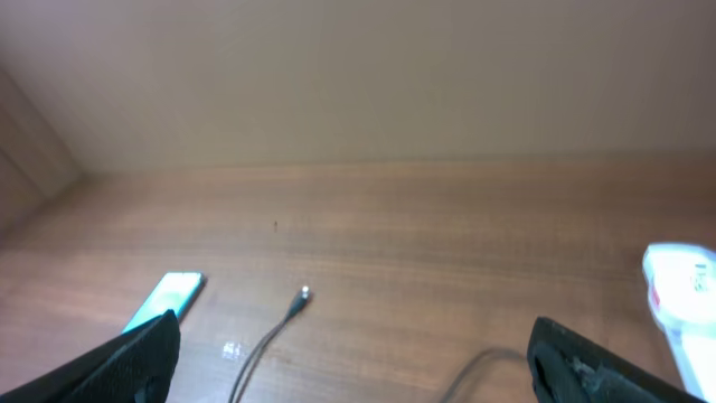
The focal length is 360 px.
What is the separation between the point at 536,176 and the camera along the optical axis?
1.739 feet

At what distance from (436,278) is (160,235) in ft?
1.578

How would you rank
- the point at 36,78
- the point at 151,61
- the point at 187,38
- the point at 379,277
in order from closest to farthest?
1. the point at 379,277
2. the point at 187,38
3. the point at 151,61
4. the point at 36,78

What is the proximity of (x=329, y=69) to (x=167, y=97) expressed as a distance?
1.164ft

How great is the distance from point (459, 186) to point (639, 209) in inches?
8.75

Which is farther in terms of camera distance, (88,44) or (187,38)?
(88,44)

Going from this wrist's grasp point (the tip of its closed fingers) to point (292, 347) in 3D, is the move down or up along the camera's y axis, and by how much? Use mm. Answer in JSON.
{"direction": "down", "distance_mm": 125}

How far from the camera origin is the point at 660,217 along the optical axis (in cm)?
42.1

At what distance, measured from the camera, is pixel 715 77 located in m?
0.442

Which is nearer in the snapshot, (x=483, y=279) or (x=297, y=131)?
(x=483, y=279)

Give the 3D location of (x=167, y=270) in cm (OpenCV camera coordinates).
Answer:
(-28.4, 10.6, 54.7)

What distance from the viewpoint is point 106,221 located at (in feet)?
2.345

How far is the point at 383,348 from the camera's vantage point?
36.8 cm

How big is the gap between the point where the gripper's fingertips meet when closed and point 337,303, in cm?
34.4

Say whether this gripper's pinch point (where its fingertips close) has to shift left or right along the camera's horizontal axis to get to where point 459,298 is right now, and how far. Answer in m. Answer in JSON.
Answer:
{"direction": "right", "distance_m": 0.115}

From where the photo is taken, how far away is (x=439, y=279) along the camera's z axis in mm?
423

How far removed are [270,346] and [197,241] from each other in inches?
10.56

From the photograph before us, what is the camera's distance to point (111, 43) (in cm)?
66.5

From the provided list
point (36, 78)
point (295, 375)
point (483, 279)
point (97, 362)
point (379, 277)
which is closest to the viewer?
point (97, 362)

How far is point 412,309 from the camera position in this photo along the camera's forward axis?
39.7cm

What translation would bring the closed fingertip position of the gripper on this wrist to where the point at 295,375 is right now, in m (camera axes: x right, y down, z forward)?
(-0.059, 0.143, 0.271)

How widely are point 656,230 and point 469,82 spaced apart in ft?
0.973

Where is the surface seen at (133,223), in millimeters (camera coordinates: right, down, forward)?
(-420, 44, 686)

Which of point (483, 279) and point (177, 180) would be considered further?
point (177, 180)

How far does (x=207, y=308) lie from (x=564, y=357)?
466 millimetres

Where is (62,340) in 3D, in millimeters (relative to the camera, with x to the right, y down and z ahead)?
(-389, 187, 478)

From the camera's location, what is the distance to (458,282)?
413 millimetres
